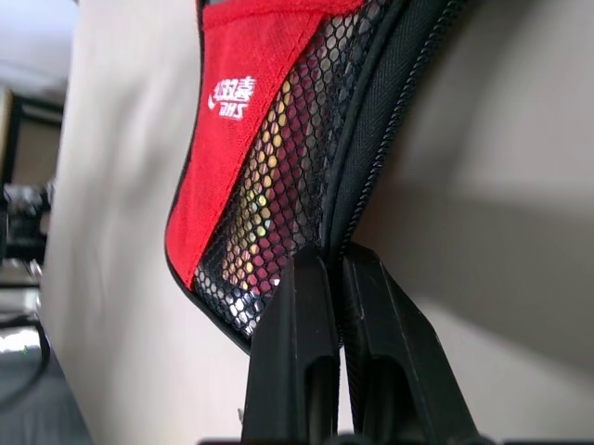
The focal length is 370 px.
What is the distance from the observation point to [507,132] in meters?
0.09

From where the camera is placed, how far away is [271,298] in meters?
0.07

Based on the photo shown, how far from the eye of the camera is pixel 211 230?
131 millimetres

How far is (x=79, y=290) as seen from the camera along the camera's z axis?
0.38 m

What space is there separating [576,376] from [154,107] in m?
0.29

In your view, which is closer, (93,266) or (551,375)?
(551,375)

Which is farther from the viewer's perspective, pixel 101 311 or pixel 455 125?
pixel 101 311

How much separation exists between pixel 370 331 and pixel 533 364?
0.154 feet

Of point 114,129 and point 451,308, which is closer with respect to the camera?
point 451,308

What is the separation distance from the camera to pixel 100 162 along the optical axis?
36.5 cm

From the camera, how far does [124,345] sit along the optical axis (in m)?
0.28

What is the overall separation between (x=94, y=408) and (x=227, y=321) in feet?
0.92

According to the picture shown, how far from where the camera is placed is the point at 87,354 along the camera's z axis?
340 mm

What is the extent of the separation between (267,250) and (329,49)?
0.06m

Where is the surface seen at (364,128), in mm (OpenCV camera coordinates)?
(17, -22, 84)

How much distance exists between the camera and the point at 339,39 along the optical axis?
9.4 cm

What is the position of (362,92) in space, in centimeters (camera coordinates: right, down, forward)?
(1.6, -3.0, 8.4)

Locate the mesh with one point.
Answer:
(268, 186)
